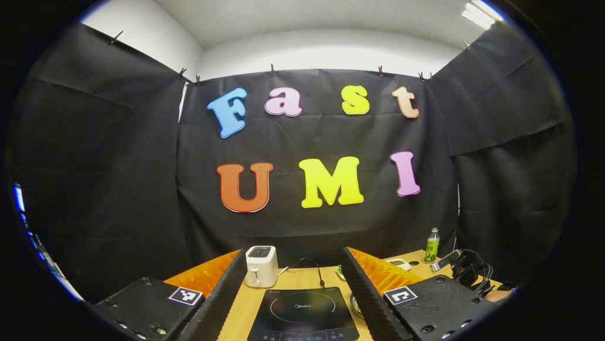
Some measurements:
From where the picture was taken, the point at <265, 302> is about 0.458 m away.
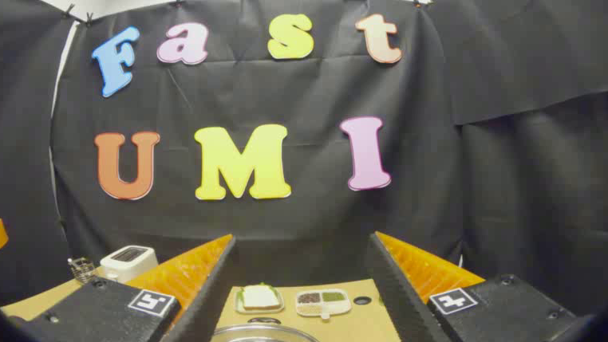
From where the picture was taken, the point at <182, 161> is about 0.934 m away.
